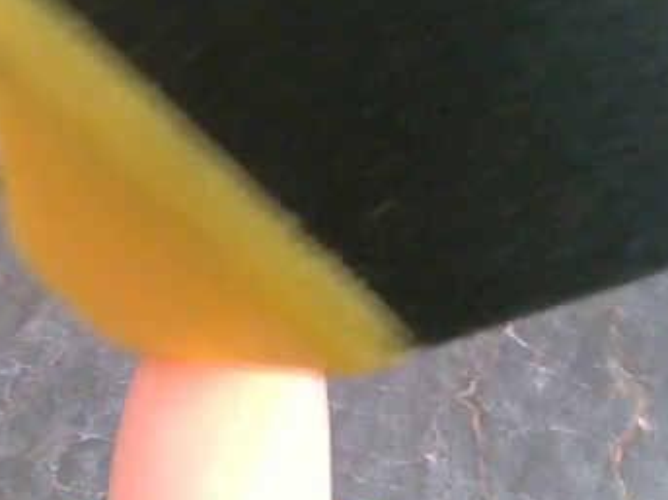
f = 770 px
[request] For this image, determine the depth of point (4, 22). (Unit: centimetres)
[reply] Somewhere near 4.3 cm.
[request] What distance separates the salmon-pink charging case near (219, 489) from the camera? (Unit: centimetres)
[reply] Close to 6.1 cm.
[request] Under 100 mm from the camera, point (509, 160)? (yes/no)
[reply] yes
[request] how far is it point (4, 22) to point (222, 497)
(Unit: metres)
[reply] Close to 0.040 m.
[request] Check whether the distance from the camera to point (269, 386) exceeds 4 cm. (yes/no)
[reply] yes
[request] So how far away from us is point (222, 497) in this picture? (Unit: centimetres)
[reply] Depth: 6.1 cm.
